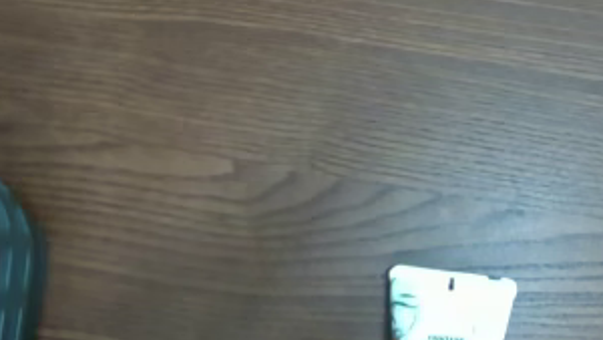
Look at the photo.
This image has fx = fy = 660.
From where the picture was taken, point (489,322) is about 0.374 m away.
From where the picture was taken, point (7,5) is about 0.465 m away.
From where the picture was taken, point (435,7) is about 0.431 m away.
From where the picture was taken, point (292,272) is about 0.412 m away.
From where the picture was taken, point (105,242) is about 0.430 m away.
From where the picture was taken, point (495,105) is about 0.415 m away.
